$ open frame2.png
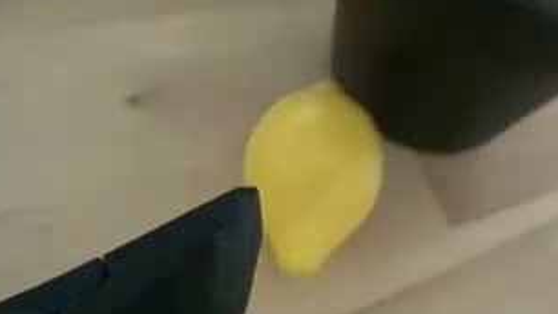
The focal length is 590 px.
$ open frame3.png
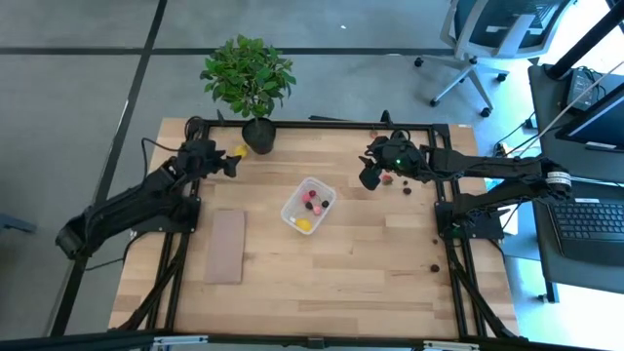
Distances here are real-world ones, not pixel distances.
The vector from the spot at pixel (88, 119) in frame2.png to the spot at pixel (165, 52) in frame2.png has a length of 41 mm.
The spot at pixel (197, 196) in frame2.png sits 215 mm from the camera.
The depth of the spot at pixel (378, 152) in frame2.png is 203 mm.
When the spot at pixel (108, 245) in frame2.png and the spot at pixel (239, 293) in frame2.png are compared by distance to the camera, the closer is the spot at pixel (239, 293) in frame2.png.
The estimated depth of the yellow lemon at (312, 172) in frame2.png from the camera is 191 mm.
